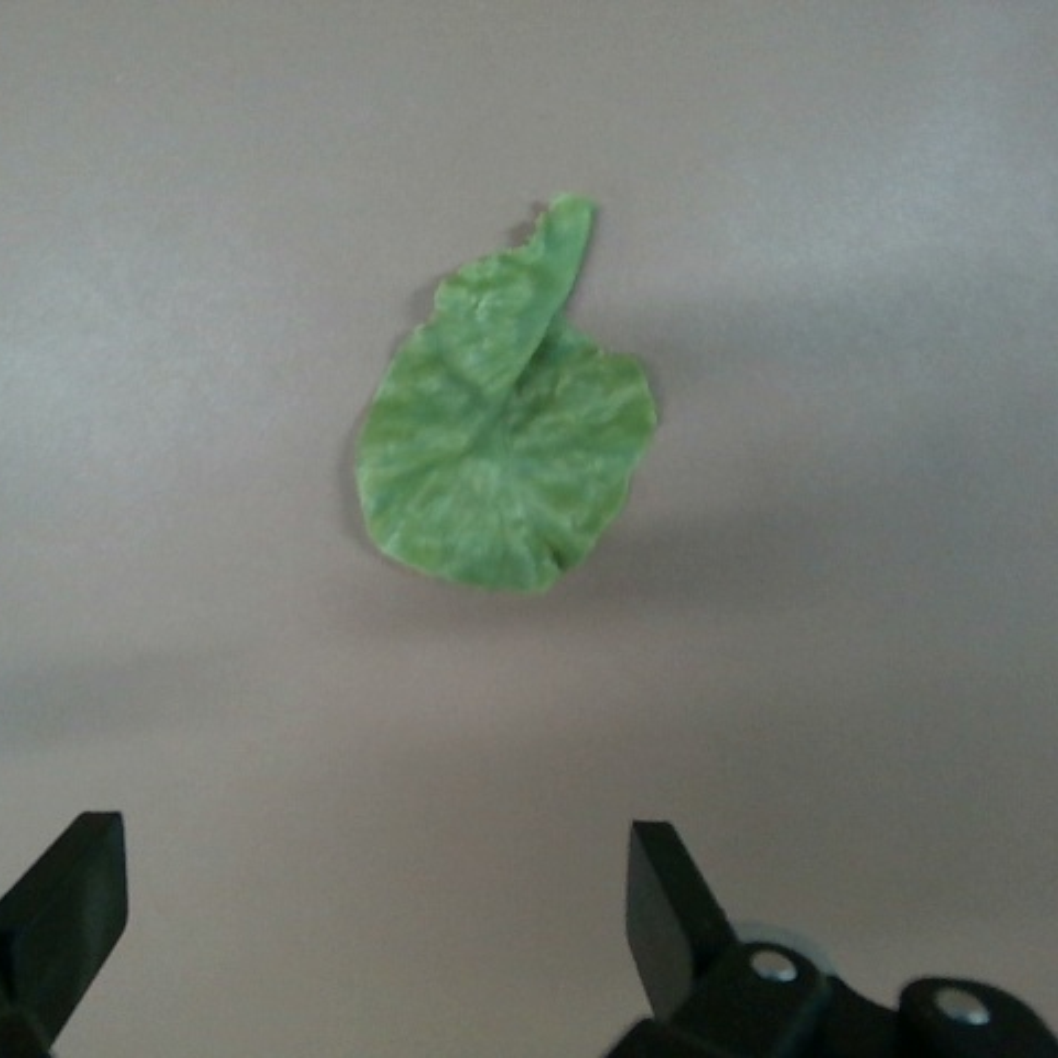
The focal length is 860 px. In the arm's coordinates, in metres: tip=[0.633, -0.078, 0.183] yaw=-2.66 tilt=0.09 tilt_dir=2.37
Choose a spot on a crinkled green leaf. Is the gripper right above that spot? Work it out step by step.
Crinkled green leaf: at (505, 435)
Spot straight below the gripper: (394, 614)
Gap right in the picture ≈ 0.044 m
Gap up in the picture ≈ 0.072 m
Picture right, in the arm's axes = (cos(yaw), sin(yaw)) = (cos(-2.66), sin(-2.66)) = (-0.886, -0.463)
Picture up, in the arm's axes = (-sin(yaw), cos(yaw)) = (0.463, -0.886)
Move = gap right * picture right + gap up * picture up = 0.044 * (-0.886, -0.463) + 0.072 * (0.463, -0.886) = (-0.006, -0.084) m
Target = tip + move = (0.633, -0.078) + (-0.006, -0.084) = (0.627, -0.162) m
Distance to move = sqrt((-0.006)^2 + (-0.084)^2) = 0.084 m
Lined up (within 0.02 m)? 0.084 >= 0.02, so no
